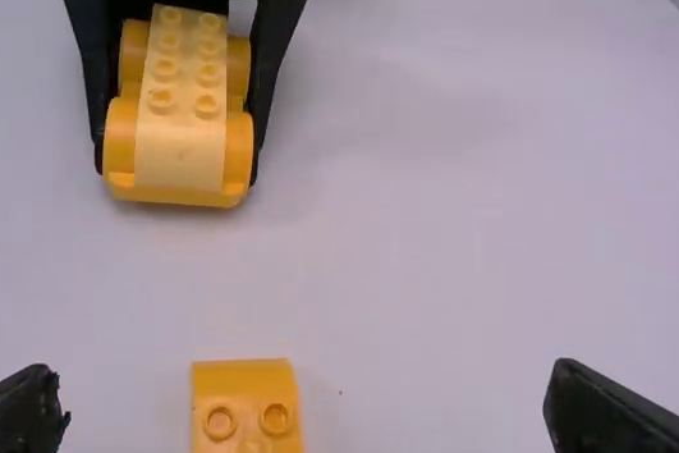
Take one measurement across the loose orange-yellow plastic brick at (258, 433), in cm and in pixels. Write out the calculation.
Real size ≈ 3.2 cm
Endpoints: (191, 433), (302, 433)
Apparent size = 302 − 191 = 111 px
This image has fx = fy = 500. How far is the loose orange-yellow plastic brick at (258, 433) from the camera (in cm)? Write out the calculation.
Distance from the camera = focal length × real size ÷ apparent size = 500 × 3.2 ÷ 111 = 14.4 cm
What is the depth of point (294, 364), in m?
0.179
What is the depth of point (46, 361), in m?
0.164
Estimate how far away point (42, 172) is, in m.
0.206
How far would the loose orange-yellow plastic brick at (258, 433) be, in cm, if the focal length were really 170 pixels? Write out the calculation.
Distance from the camera = focal length × real size ÷ apparent size = 170 × 3.2 ÷ 111 = 4.9 cm
